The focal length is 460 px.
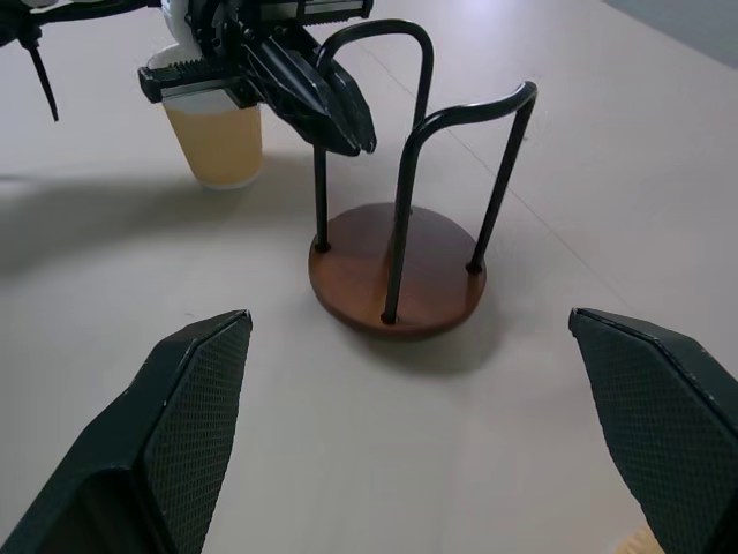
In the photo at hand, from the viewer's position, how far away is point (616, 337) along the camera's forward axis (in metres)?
0.09

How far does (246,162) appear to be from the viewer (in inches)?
13.03

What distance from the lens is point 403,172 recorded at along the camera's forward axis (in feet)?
0.61

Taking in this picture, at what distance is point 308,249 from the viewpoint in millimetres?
305

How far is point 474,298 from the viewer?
0.27 m

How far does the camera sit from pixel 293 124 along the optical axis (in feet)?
0.64

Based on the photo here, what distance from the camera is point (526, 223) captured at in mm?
338

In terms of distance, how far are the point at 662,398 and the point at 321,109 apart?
0.15 metres

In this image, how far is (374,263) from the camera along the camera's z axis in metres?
0.28

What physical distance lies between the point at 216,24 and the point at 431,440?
22.8 cm

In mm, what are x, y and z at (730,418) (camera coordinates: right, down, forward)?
(49, 19, 60)

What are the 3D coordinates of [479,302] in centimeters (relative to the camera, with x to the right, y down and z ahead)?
(7.3, 1.6, 28.5)

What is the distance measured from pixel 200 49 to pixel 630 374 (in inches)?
9.07

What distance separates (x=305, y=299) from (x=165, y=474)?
0.22 m

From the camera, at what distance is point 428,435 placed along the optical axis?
230mm

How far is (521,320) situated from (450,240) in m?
0.07

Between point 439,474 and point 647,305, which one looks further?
point 647,305

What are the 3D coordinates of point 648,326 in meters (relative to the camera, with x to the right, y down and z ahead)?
(0.052, 0.009, 0.082)

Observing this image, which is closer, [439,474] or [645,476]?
[645,476]

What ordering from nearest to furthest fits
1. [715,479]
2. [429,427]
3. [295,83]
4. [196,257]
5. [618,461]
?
1. [715,479]
2. [618,461]
3. [295,83]
4. [429,427]
5. [196,257]

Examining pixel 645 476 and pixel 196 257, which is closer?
pixel 645 476

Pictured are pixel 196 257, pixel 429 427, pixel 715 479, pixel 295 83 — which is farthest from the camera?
pixel 196 257
